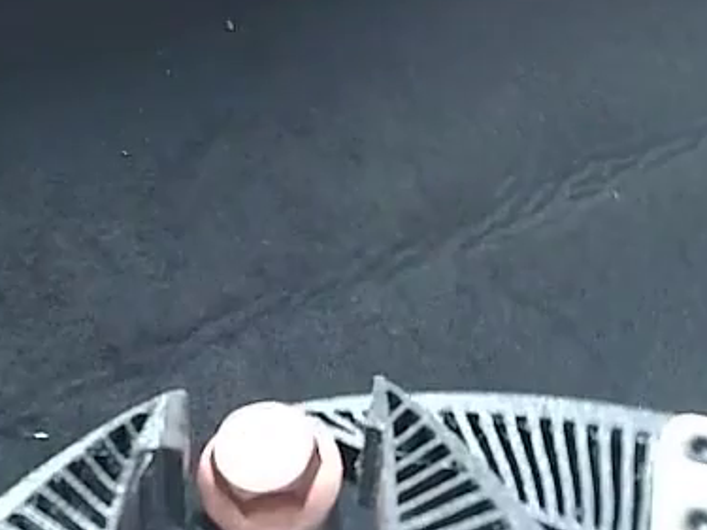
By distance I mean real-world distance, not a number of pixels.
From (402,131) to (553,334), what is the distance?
0.09 m

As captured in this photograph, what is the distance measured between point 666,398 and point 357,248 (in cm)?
11.0

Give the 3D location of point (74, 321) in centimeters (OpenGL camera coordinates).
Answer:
(-8.0, -1.6, -23.8)

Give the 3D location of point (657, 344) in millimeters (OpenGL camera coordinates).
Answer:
(99, -26, -291)

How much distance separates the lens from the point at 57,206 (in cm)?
25.3

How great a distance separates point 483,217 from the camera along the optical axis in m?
0.29

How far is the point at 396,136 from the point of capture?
30.0 centimetres

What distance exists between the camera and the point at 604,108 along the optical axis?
333mm

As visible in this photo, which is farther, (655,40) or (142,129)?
(655,40)

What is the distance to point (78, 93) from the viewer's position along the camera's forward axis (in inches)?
10.74

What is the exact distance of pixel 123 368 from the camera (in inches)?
9.27

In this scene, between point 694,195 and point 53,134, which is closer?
point 53,134

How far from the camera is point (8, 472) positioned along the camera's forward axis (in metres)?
0.21

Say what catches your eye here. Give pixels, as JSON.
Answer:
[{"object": "bolt", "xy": [266, 474]}]

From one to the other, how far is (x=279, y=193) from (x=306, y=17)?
76mm

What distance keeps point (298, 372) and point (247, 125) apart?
88 millimetres

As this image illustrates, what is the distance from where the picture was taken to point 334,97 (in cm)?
30.1
